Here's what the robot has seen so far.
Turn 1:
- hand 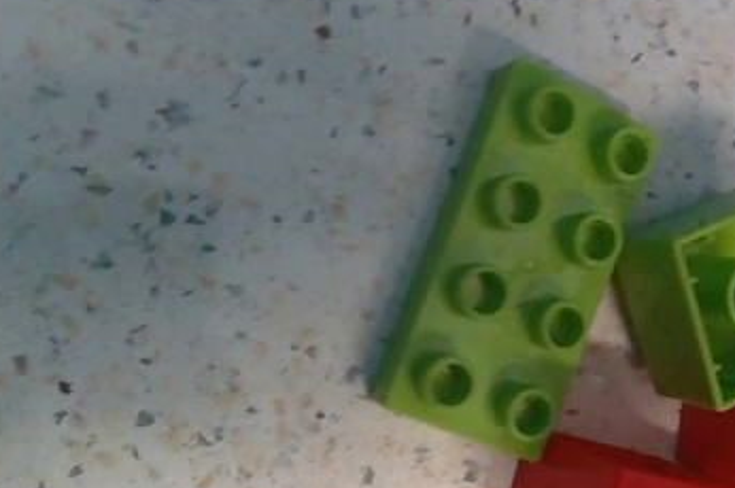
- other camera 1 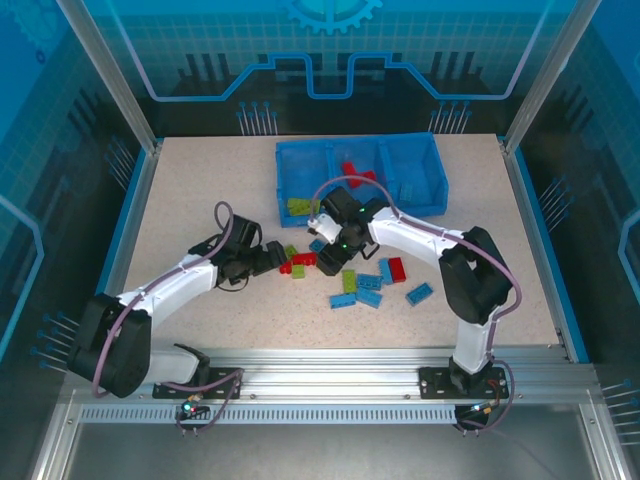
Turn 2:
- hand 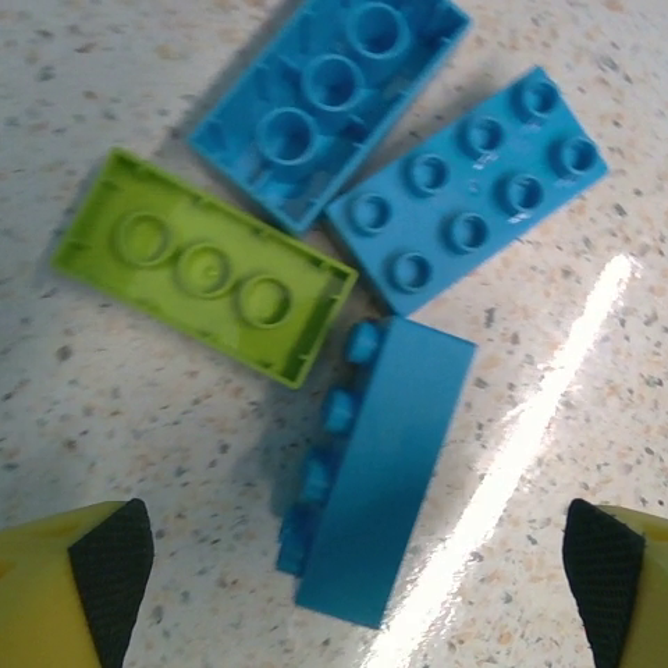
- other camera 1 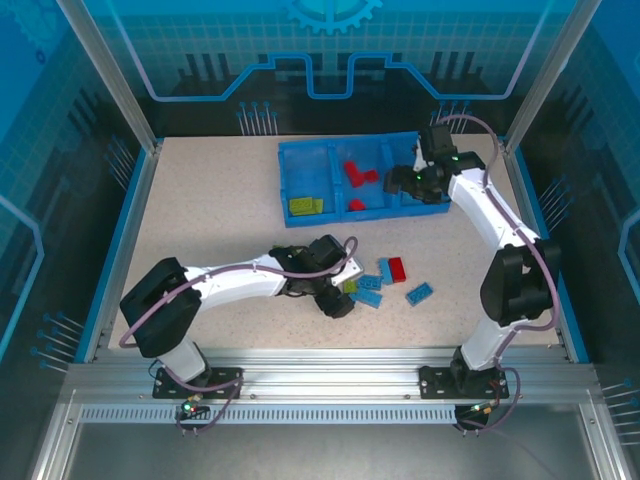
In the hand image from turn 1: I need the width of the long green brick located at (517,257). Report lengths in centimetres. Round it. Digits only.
3
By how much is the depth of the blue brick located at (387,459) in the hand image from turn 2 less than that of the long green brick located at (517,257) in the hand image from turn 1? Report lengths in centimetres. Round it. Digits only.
3
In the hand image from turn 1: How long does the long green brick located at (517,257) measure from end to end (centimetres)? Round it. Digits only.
6
